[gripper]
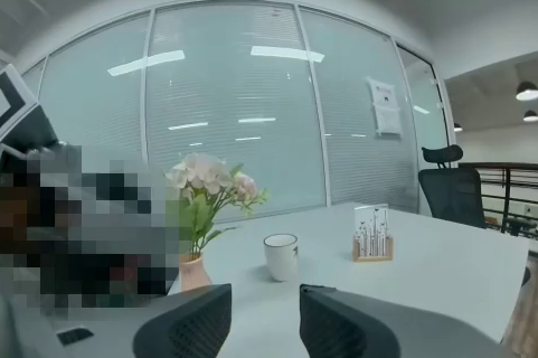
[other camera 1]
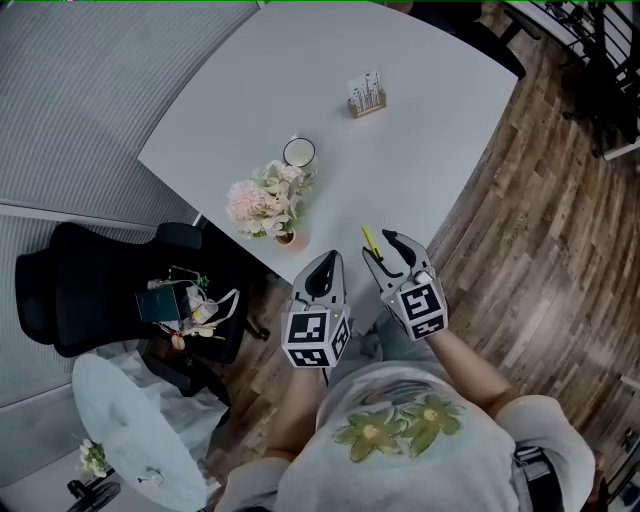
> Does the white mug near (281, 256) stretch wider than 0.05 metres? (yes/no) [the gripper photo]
yes
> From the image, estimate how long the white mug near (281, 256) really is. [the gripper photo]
I'd guess 0.112 metres.
